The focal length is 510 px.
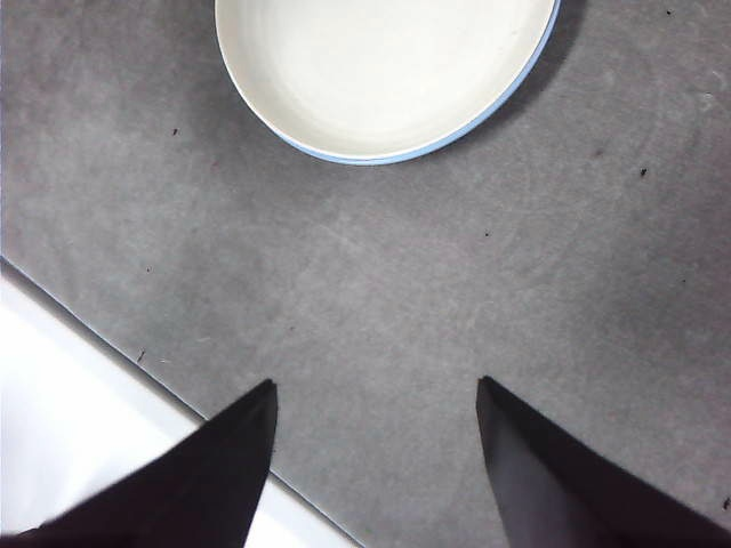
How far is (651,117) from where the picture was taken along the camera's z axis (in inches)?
10.61

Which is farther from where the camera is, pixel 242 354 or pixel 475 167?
pixel 242 354

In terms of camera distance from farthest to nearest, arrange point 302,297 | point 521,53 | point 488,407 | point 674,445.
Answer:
point 302,297
point 521,53
point 674,445
point 488,407

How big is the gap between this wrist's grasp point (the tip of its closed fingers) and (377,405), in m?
0.184

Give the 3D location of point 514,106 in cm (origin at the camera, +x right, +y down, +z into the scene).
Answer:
(8.0, -9.4, 29.4)

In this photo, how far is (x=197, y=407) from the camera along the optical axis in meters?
0.337

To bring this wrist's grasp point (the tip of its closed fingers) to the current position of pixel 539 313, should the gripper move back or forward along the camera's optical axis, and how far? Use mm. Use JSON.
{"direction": "forward", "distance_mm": 154}

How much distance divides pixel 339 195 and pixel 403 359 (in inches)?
4.31

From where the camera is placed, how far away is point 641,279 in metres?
0.264

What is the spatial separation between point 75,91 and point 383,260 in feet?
0.943

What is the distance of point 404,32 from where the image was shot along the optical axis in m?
0.311

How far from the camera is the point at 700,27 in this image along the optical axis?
26.6 centimetres

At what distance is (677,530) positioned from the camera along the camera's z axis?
66mm

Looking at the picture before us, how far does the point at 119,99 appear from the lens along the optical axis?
38.7 centimetres

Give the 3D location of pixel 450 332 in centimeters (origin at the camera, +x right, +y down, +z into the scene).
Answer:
(4.3, 3.4, 29.2)

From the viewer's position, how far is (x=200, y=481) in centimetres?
8.1

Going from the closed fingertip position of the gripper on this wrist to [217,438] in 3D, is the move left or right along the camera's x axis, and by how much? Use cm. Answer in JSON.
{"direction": "left", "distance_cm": 2.9}

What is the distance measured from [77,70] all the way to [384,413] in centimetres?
35.4

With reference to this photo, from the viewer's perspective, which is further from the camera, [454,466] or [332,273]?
[332,273]

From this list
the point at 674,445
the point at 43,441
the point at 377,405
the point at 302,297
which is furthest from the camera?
the point at 43,441

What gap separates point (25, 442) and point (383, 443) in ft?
0.894

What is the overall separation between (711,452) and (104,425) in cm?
36.5

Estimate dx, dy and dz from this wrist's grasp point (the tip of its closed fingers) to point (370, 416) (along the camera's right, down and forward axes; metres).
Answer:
(-0.003, 0.055, 0.178)

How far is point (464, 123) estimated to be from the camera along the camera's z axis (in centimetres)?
27.6

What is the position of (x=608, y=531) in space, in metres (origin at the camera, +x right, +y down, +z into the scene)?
(0.030, 0.033, 0.066)

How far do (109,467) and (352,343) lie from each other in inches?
7.65
